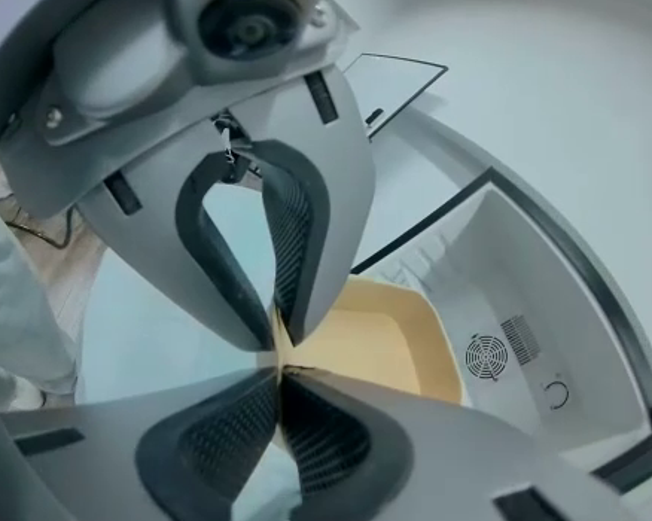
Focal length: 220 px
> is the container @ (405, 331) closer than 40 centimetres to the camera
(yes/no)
Yes.
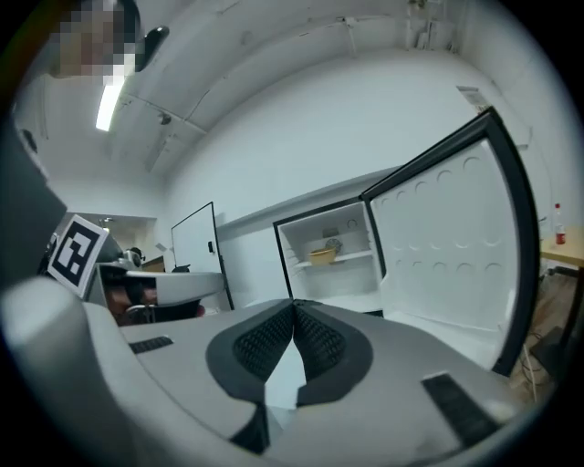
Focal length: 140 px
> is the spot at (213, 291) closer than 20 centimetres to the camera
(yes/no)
Yes.
